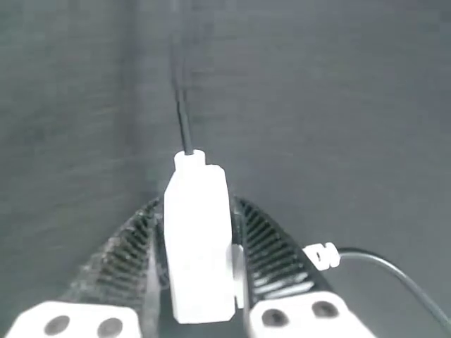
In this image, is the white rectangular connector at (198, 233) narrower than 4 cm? yes
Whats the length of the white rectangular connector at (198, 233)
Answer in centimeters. about 6.6 cm
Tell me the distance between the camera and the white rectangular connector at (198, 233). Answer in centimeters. about 11.3 cm
